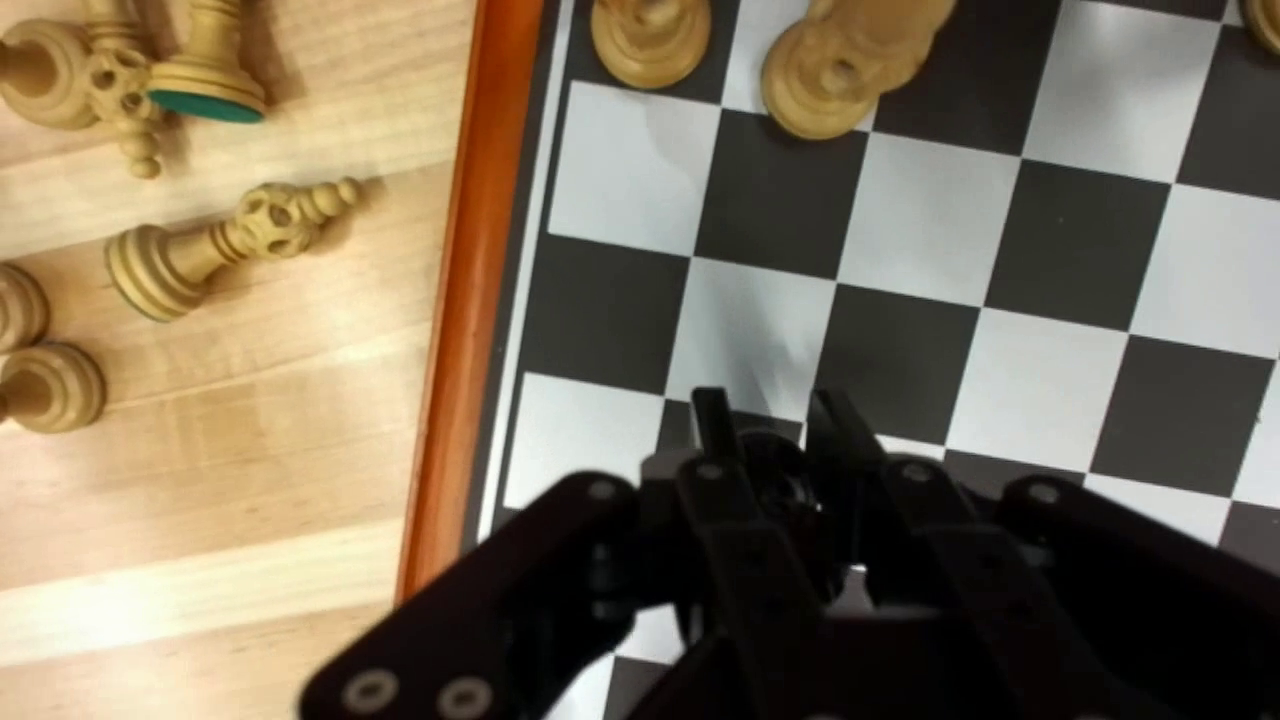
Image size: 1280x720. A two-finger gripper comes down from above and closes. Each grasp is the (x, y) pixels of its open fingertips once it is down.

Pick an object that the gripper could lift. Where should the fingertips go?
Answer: [[225, 175], [301, 302]]

